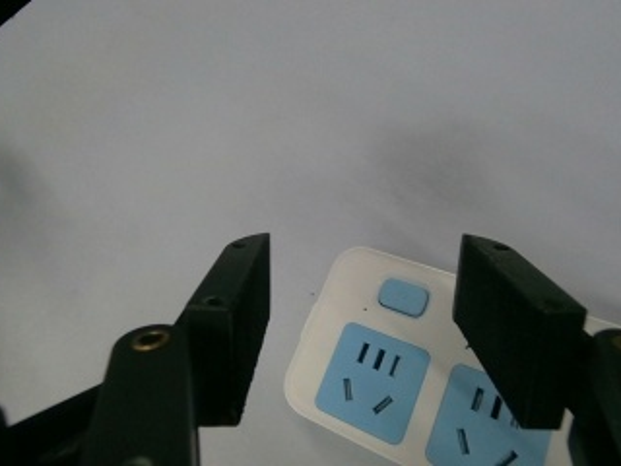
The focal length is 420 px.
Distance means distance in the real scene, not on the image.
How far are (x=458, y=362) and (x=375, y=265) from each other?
0.048 metres

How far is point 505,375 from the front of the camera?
0.084 meters

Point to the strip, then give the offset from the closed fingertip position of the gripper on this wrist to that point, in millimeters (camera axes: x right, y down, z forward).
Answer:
(396,360), offset (20, 40, 40)

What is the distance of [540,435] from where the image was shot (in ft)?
0.428

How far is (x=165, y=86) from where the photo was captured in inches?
11.70

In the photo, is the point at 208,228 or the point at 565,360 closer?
the point at 565,360

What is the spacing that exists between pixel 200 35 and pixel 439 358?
27.7cm

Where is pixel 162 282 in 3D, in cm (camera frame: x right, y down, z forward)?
(-8.1, 2.7, 23.3)

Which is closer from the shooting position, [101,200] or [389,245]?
[389,245]

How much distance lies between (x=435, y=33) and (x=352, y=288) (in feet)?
0.548

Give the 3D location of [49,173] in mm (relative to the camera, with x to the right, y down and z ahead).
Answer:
(-182, -41, 298)

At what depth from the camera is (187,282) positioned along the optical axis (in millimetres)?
228

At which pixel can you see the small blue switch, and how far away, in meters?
(406, 296), 0.160 meters

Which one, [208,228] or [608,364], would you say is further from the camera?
[208,228]

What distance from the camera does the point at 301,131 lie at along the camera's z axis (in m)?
0.245

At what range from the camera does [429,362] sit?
149mm

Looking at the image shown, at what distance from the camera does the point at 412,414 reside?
0.471 ft

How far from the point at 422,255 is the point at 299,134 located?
0.102m

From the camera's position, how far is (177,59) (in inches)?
12.00
